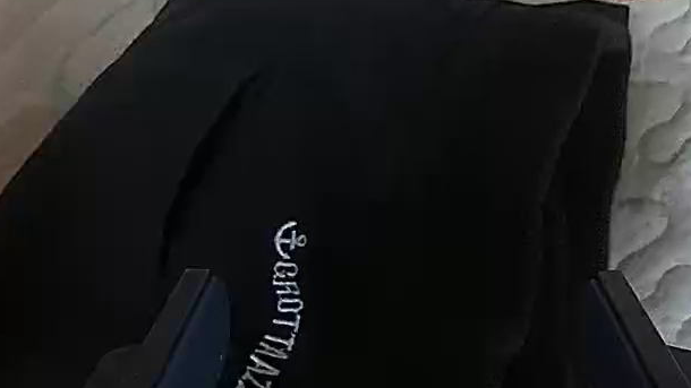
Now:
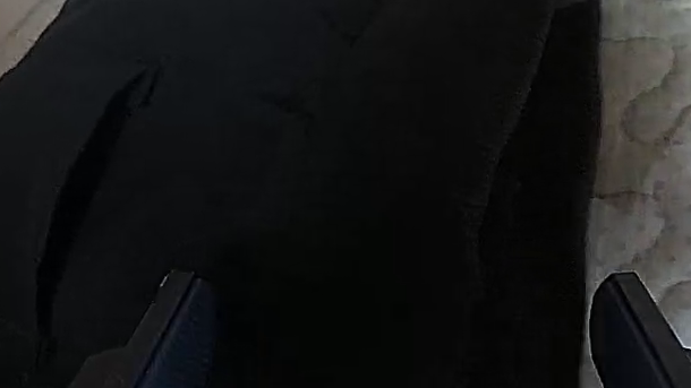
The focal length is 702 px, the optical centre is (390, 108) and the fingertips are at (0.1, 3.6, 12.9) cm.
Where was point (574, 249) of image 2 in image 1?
[601, 234]
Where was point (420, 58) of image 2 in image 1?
[501, 74]
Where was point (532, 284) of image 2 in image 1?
[570, 251]
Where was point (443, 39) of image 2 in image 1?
[518, 62]
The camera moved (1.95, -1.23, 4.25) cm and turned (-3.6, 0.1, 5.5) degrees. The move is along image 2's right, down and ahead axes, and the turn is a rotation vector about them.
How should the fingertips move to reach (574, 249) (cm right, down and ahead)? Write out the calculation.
Same point in image 1: (601, 234)
Lens distortion: small
With the camera's turn undone = (601, 234) rotated by (3.6, -0.1, -5.5) degrees = (607, 168)
Shift in y = 168 - 249 = -81 px
Pixels from centre = 168 - 108 = 60 px
Depth = (focal length * move down - pixels from centre * move ahead) / shift = (702 * (-1.23) - 60 * 4.25) / (-81) = (-863.46 - 255) / (-81) = -1118.46 / (-81) = 13.8 cm
Right of the camera ≈ 3.8 cm
Down from the camera ≈ 2.9 cm
Offset = (right, down, depth) - fingertips = (3.8, 2.9, 13.8) - (0.1, 3.6, 12.9) = (3.7, -0.7, 0.9) cm
If I closed now, would that point be between the fingertips? maybe
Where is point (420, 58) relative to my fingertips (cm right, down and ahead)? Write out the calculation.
Same point in image 1: (501, 74)
Lens distortion: small
With the camera's turn undone = (501, 74) rotated by (3.6, -0.1, -5.5) degrees = (494, 19)
Shift in x = 494 - 420 = 74 px
Pixels from centre = 494 - 390 = 104 px
Depth = (focal length * move right - pixels from centre * move ahead) / shift = (702 * 1.95 - 104 * 4.25) / 74 = (1368.9 - 442) / 74 = 926.9 / 74 = 12.5 cm
Right of the camera = (x - centre x) * depth / focal length = (420 - 390) * 12.5 / 702 = 0.5 cm
Down from the camera = (y - centre y) * depth / focal length = (58 - 108) * 12.5 / 702 = -0.9 cm
Offset = (right, down, depth) - fingertips = (0.5, -0.9, 12.5) - (0.1, 3.6, 12.9) = (0.4, -4.5, -0.4) cm
If I closed now, would that point be between the fingertips? no
